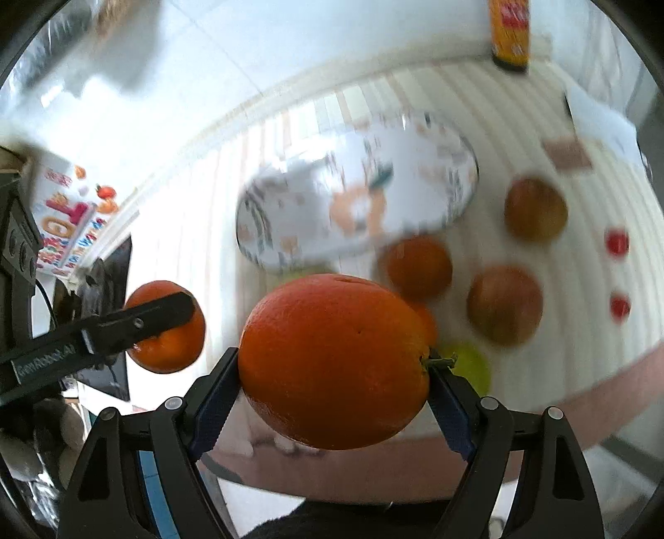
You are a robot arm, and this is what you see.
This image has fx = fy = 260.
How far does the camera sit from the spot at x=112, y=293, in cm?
46.3 centimeters
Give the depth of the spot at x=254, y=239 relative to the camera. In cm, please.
28.5 centimeters
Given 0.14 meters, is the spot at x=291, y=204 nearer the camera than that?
no
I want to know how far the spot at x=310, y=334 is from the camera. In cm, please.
8.5 centimeters
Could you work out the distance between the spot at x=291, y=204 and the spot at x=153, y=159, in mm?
365 millimeters
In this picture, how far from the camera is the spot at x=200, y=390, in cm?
7.7 centimeters
